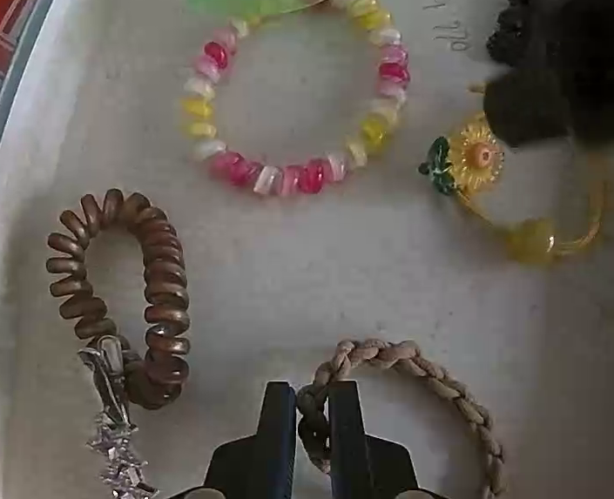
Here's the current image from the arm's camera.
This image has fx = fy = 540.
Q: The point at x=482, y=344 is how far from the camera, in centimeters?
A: That's 13.9 cm.
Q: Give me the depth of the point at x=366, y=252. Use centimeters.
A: Estimated at 14.5 cm.
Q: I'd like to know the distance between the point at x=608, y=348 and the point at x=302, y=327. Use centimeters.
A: approx 8.9 cm
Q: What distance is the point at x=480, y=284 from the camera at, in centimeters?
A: Around 14.1 cm.
